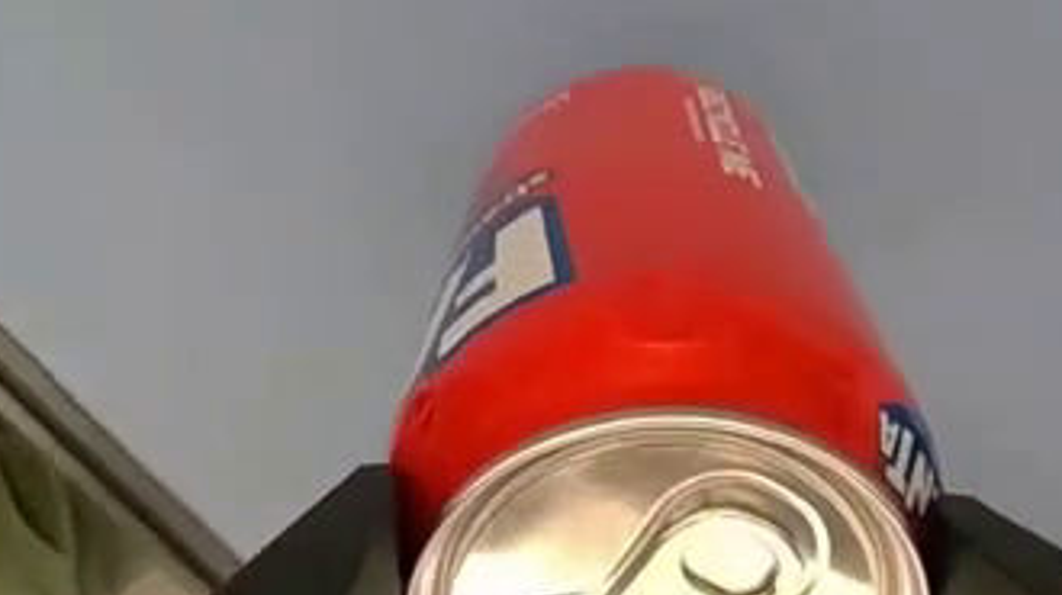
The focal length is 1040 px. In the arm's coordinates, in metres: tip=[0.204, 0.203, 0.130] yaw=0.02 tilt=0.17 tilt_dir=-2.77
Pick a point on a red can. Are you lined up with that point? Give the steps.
Red can: pixel (648, 426)
Where the gripper would land: (677, 539)
Error right in the image ≈ -0.003 m
Error up in the image ≈ 0.022 m
Image right, in the arm's axes = (cos(yaw), sin(yaw)) = (cos(0.02), sin(0.02)) = (1.000, 0.020)
Image up, in the arm's axes = (-sin(yaw), cos(yaw)) = (-0.020, 1.000)
Move = error right · image right + error up · image up = -0.003 · (1.000, 0.020) + 0.022 · (-0.020, 1.000) = (-0.003, 0.022) m
New position = tip + move = (0.204, 0.203) + (-0.003, 0.022) = (0.201, 0.225) m
Length of the move = √((-0.003)² + 0.022²) = 0.022 m
Lined up (within 0.02 m)? 0.022 ≥ 0.02, so no
